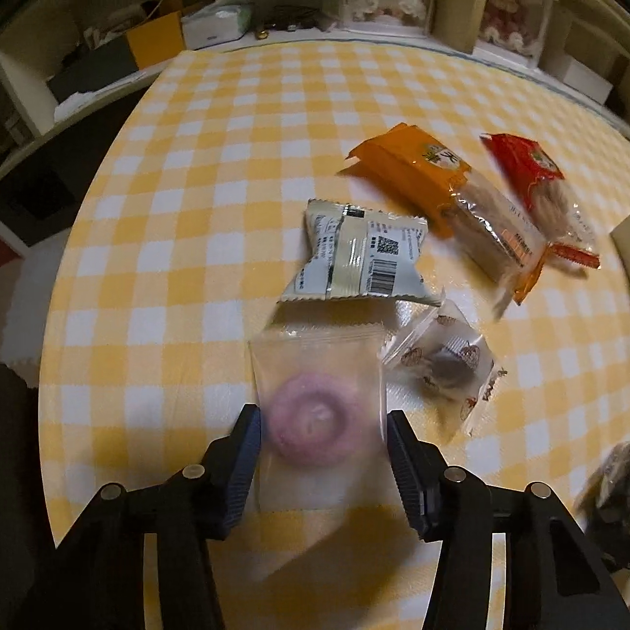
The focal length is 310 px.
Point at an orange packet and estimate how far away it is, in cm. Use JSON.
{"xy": [464, 206], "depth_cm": 13.5}
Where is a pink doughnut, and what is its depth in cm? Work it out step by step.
Pixel: (313, 414)
Edges: (266, 419), (362, 419)
Span in the image = 362 − 266 = 96 px
True span ≈ 3.7 cm
Distance from the camera = focal length × true span ÷ span in the image = 310 × 3.7 ÷ 96 = 11.9 cm
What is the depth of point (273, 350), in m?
0.127
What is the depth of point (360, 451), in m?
0.113
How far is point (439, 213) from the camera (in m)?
0.147
